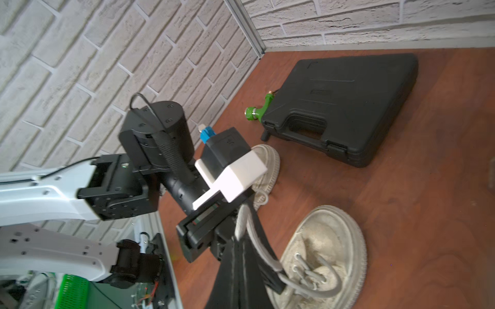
the green hose fitting at x=253, y=113 camera range - 52 cm.
farther object (the shoe at x=327, y=241 | the black plastic case at x=336, y=105) - The black plastic case.
the black plastic case at x=336, y=105 span across - 23 cm.
the black plastic case at x=336, y=105–the shoe at x=327, y=241 distance - 22 cm.
